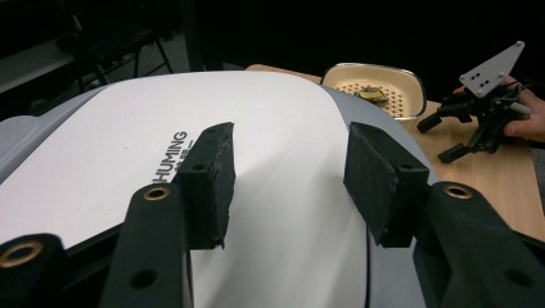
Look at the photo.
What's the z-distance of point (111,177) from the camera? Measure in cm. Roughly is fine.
Estimated at 12 cm.
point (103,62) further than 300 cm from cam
no
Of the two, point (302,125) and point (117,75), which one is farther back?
Point (117,75) is the farther one.
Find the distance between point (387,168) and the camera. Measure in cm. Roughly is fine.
Somewhere near 8 cm.
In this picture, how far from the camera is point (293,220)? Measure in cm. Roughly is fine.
I'd estimate 11 cm.
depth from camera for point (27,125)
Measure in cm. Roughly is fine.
Looks like 14 cm.
